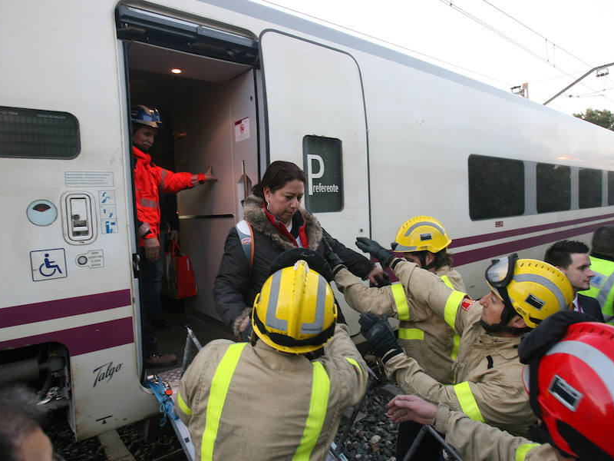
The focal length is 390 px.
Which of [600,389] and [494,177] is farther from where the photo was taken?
[494,177]

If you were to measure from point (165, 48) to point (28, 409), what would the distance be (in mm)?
2379

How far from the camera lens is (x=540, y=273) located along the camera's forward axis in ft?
5.40

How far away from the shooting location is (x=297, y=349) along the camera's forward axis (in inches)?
50.9

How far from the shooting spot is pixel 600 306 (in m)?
2.89

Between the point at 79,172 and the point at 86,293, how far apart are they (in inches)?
26.1

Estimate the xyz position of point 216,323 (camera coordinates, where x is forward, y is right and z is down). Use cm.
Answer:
(372, -85, 87)

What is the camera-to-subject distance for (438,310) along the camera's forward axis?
2.17 metres

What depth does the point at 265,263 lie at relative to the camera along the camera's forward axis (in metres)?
2.26

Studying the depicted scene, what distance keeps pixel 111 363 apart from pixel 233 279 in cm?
88

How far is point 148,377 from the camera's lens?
256 centimetres

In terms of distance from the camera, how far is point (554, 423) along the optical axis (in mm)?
1010

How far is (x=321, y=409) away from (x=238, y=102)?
253cm

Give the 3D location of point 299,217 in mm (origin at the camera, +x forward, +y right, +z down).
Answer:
(2536, -47, -81)

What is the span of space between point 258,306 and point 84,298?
1.35 metres

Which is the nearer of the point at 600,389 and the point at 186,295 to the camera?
the point at 600,389

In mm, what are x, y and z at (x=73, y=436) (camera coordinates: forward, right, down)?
(2879, -1696, 1490)

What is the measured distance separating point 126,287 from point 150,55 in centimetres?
155

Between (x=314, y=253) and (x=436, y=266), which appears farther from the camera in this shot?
(x=436, y=266)

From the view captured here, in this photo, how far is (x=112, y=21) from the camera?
7.47 feet

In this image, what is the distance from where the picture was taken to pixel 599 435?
0.89 meters

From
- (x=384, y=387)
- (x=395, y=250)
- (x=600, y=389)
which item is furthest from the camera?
(x=384, y=387)

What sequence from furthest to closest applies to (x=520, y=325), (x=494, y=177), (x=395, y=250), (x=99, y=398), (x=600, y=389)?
(x=494, y=177) > (x=395, y=250) > (x=99, y=398) > (x=520, y=325) > (x=600, y=389)
